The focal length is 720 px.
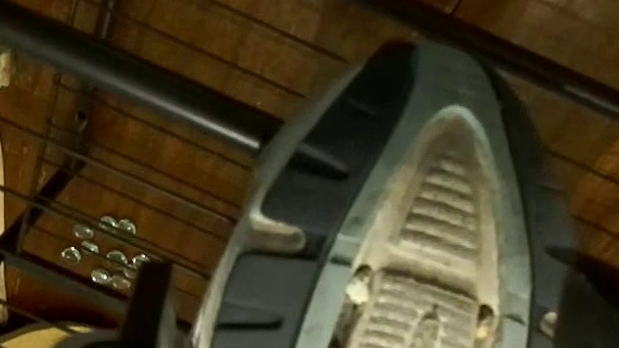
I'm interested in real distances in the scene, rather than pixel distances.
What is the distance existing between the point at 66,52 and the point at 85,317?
55.9 centimetres

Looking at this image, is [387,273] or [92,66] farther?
[92,66]

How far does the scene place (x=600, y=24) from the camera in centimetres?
51.2

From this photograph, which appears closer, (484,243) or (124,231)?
(484,243)

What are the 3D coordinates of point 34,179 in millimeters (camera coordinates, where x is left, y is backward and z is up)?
(256, -645, -5)

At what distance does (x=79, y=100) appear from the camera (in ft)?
1.938

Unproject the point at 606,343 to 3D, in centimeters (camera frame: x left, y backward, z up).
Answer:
(-5.7, -14.6, -3.3)

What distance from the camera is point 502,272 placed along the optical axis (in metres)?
0.187

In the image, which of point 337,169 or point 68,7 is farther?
point 68,7

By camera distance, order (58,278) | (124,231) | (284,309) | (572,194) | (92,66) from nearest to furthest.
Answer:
(284,309)
(92,66)
(58,278)
(572,194)
(124,231)

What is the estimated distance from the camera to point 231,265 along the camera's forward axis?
0.168m

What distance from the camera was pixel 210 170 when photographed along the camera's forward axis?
2.019 ft

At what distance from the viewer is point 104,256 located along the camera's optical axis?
67.1 cm

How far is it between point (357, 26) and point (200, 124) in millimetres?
328

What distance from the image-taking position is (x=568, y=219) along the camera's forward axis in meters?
0.196

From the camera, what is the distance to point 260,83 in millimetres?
563

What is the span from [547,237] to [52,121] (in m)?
0.510

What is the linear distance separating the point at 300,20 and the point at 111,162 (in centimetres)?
21.7

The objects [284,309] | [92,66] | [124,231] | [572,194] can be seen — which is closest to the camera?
[284,309]

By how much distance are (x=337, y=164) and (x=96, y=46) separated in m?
0.093

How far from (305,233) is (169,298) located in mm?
42

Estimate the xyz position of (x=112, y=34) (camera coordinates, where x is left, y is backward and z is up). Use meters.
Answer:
(0.155, -0.556, 0.109)

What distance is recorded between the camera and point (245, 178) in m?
0.614
